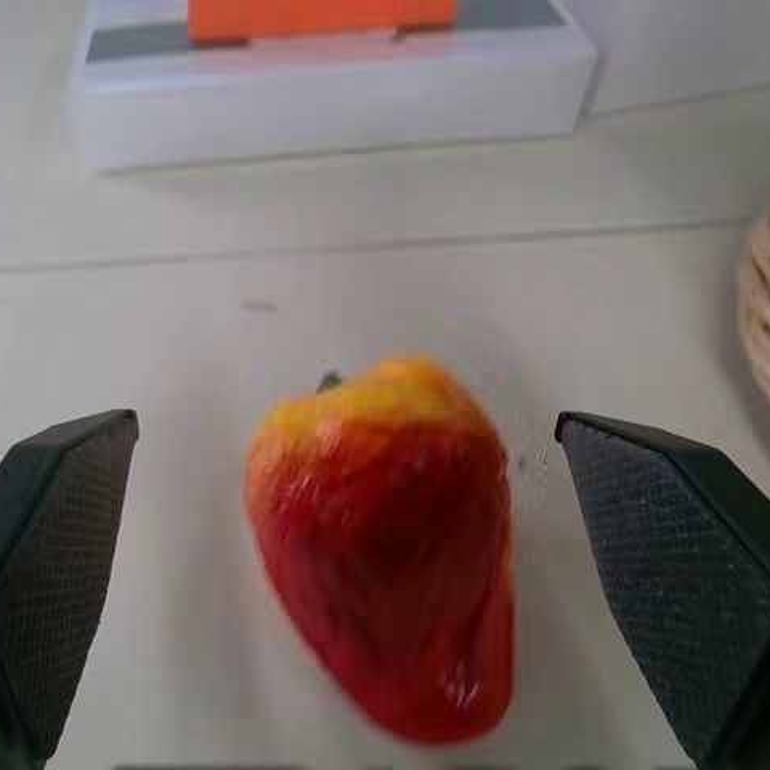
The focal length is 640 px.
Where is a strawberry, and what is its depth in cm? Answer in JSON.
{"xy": [387, 538], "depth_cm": 9.7}
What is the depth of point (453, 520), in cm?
9.9
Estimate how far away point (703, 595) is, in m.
0.067
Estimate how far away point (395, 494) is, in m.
0.097
